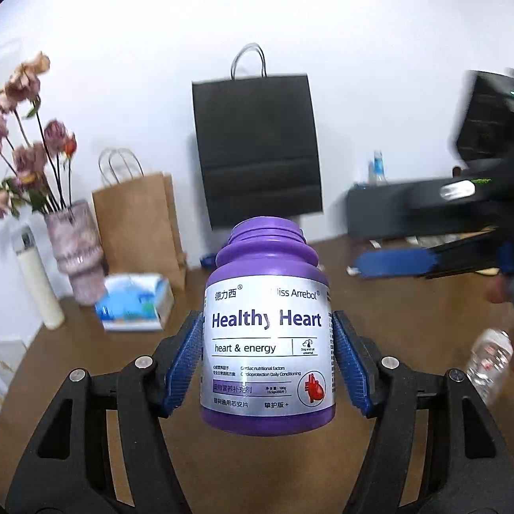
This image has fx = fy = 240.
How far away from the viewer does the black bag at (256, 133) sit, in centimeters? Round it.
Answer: 45cm
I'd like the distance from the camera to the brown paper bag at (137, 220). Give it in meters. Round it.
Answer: 0.49m
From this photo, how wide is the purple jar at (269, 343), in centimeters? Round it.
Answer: 5cm
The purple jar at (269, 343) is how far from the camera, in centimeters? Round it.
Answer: 8cm
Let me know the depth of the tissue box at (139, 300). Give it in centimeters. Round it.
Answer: 39cm
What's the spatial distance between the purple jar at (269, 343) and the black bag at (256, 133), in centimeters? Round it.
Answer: 46cm
